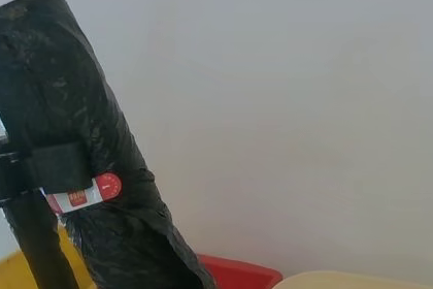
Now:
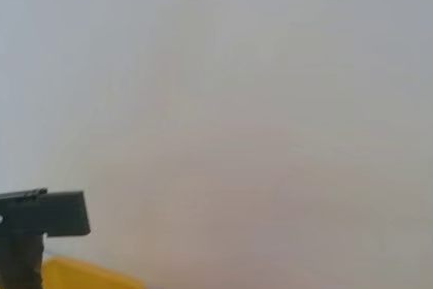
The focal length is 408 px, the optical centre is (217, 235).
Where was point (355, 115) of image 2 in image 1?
[324, 80]
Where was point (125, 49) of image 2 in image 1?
[117, 33]
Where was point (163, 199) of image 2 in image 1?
[158, 170]
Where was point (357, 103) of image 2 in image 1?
[325, 70]
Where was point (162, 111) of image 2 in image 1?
[154, 89]
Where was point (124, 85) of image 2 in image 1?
[117, 66]
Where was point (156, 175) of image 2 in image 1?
[150, 148]
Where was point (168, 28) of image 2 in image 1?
[157, 12]
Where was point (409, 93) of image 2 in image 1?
[367, 59]
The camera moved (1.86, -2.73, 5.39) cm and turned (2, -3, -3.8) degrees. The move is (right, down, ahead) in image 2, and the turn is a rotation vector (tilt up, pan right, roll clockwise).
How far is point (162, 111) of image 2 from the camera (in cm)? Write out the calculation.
Match in image 1: (154, 89)
Lens distortion: small
With the camera's turn undone = (154, 89) rotated by (-2, 3, 3.8) degrees = (185, 103)
Parallax in x = 185 - 162 = 23 px
Pixels from centre = 185 - 217 = -32 px
Depth = (focal length · move right - pixels from centre · move ahead) / parallax = (408 · 1.86 - (-32) · 5.39) / 23 = (758.88 - (-172.48)) / 23 = 931.36 / 23 = 40.5 cm
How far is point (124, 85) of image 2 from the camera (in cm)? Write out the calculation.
Match in image 1: (117, 66)
Lens distortion: small
With the camera's turn undone = (117, 66) rotated by (-2, 3, 3.8) degrees = (151, 79)
Parallax in x = 151 - 124 = 27 px
Pixels from centre = 151 - 217 = -66 px
Depth = (focal length · move right - pixels from centre · move ahead) / parallax = (408 · 1.86 - (-66) · 5.39) / 27 = (758.88 - (-355.74)) / 27 = 1114.62 / 27 = 41.3 cm
